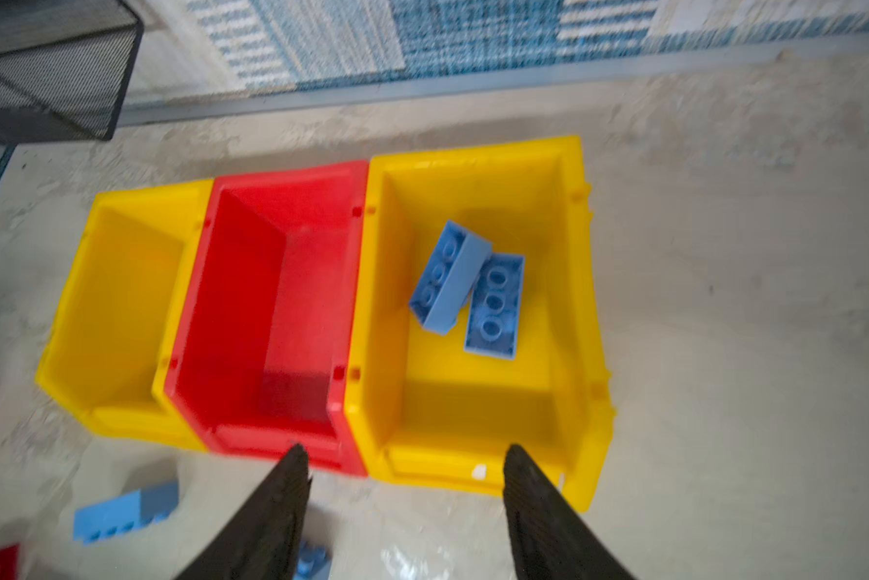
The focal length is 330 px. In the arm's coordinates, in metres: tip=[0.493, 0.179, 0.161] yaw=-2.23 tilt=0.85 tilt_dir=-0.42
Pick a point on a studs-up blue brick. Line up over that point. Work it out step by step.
Studs-up blue brick: pixel (143, 507)
Going straight down, the gripper lands at: (453, 444)
Offset right in the image ≈ -0.236 m
Offset up in the image ≈ -0.048 m
Image right, in the arm's axes = (cos(yaw), sin(yaw)) = (cos(-2.23), sin(-2.23)) = (-0.612, -0.790)
Image up, in the arm's axes = (-sin(yaw), cos(yaw)) = (0.790, -0.612)
Move = offset right * image right + offset up * image up = -0.236 * (-0.612, -0.790) + (-0.048) * (0.790, -0.612) = (0.107, 0.216) m
Target = tip + move = (0.493, 0.179) + (0.107, 0.216) = (0.600, 0.395) m
Length of the move = sqrt(0.107^2 + 0.216^2) = 0.241 m
Lined up already (within 0.02 m)? 0.241 >= 0.02, so no
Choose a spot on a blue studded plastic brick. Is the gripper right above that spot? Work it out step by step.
Blue studded plastic brick: pixel (461, 251)
Going straight down, the gripper lands at: (453, 444)
Offset right in the image ≈ 0.011 m
Offset up in the image ≈ 0.101 m
Image right, in the arm's axes = (cos(yaw), sin(yaw)) = (cos(-2.23), sin(-2.23)) = (-0.612, -0.790)
Image up, in the arm's axes = (-sin(yaw), cos(yaw)) = (0.790, -0.612)
Move = offset right * image right + offset up * image up = 0.011 * (-0.612, -0.790) + 0.101 * (0.790, -0.612) = (0.073, -0.071) m
Target = tip + move = (0.493, 0.179) + (0.073, -0.071) = (0.566, 0.108) m
Length of the move = sqrt(0.073^2 + (-0.071)^2) = 0.102 m
Lined up (within 0.02 m)? 0.102 >= 0.02, so no
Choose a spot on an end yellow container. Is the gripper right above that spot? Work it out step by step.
End yellow container: pixel (442, 405)
Going straight down, the gripper lands at: (453, 444)
Offset right in the image ≈ -0.013 m
Offset up in the image ≈ 0.019 m
Image right, in the arm's axes = (cos(yaw), sin(yaw)) = (cos(-2.23), sin(-2.23)) = (-0.612, -0.790)
Image up, in the arm's axes = (-sin(yaw), cos(yaw)) = (0.790, -0.612)
Move = offset right * image right + offset up * image up = -0.013 * (-0.612, -0.790) + 0.019 * (0.790, -0.612) = (0.023, -0.001) m
Target = tip + move = (0.493, 0.179) + (0.023, -0.001) = (0.516, 0.178) m
Length of the move = sqrt(0.023^2 + (-0.001)^2) = 0.023 m
Lined up (within 0.02 m)? 0.023 >= 0.02, so no
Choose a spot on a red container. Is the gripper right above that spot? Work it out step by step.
Red container: pixel (256, 375)
Going straight down, the gripper lands at: (453, 444)
Offset right in the image ≈ -0.159 m
Offset up in the image ≈ 0.041 m
Image right, in the arm's axes = (cos(yaw), sin(yaw)) = (cos(-2.23), sin(-2.23)) = (-0.612, -0.790)
Image up, in the arm's axes = (-sin(yaw), cos(yaw)) = (0.790, -0.612)
Move = offset right * image right + offset up * image up = -0.159 * (-0.612, -0.790) + 0.041 * (0.790, -0.612) = (0.130, 0.101) m
Target = tip + move = (0.493, 0.179) + (0.130, 0.101) = (0.623, 0.280) m
Length of the move = sqrt(0.130^2 + 0.101^2) = 0.165 m
Lined up (within 0.02 m)? 0.165 >= 0.02, so no
